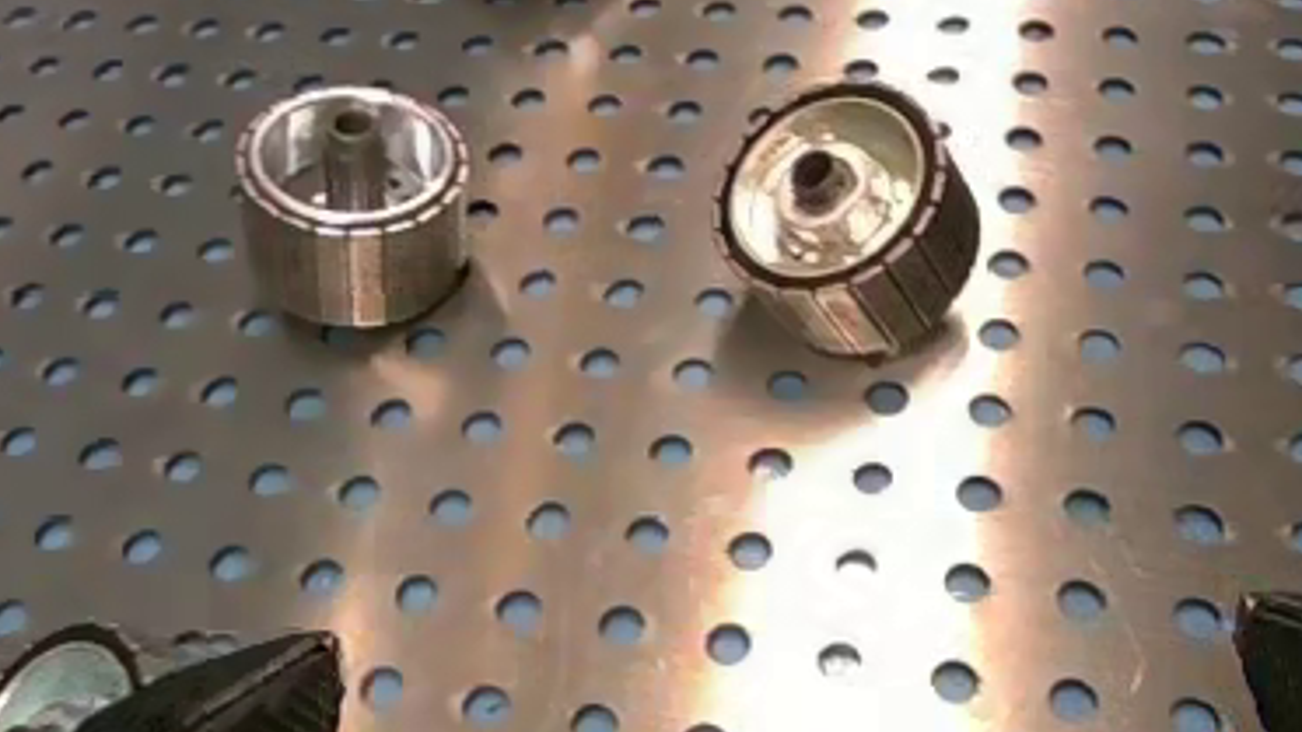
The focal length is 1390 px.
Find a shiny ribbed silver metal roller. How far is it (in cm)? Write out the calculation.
Pixel: (845, 201)
Edge pixels: (763, 126), (946, 309)
Size in pixels = sqrt((946 - 763)**2 + (309 - 126)**2) = 259 px
Real size ~ 4.9 cm
Distance = focal length * real size / size in pixels = 1390 * 4.9 / 259 = 26.3 cm
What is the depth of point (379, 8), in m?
0.329
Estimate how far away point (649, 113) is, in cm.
29.7
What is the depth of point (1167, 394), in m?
0.243
